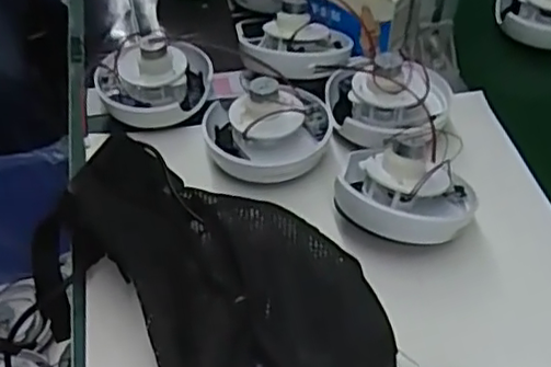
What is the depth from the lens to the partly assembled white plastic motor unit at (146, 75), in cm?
63.1
